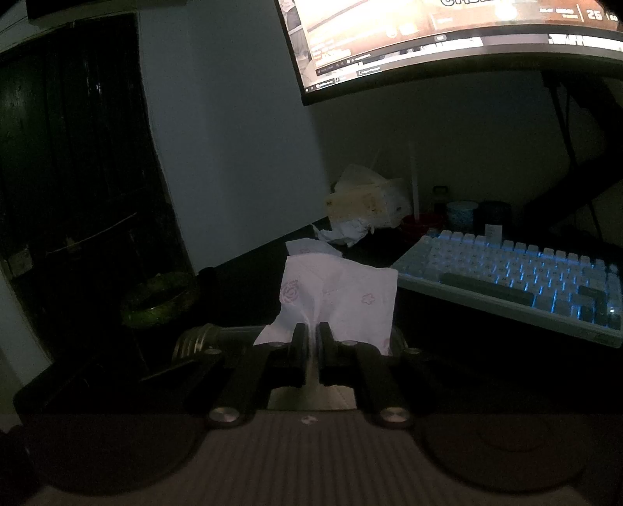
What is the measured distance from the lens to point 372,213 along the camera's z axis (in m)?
0.493

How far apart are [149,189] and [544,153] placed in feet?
4.028

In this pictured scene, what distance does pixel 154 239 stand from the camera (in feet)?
3.493

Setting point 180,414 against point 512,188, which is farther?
point 512,188

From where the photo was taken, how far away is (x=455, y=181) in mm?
511

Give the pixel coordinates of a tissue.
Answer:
[343,295]

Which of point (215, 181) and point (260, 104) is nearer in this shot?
point (260, 104)

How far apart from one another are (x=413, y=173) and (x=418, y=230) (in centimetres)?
9.5

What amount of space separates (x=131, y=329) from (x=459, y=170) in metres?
0.631

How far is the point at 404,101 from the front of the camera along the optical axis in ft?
1.683

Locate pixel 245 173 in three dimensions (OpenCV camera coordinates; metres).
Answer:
(-0.239, -0.323, 1.032)

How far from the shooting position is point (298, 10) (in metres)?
0.294

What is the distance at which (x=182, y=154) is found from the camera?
1008mm

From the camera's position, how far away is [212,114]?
1.037 m

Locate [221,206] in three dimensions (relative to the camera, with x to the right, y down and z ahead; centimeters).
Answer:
(-35.5, -21.5, 113.0)

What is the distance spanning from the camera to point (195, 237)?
113.3cm

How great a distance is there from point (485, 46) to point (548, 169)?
0.976ft
